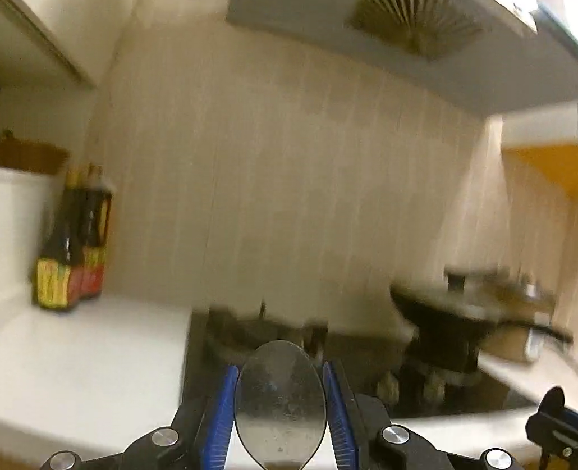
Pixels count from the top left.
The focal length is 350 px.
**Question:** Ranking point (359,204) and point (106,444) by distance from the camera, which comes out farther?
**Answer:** Point (359,204)

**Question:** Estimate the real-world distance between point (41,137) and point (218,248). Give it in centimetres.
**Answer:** 56.8 cm

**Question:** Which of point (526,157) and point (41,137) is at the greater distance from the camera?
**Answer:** Point (526,157)

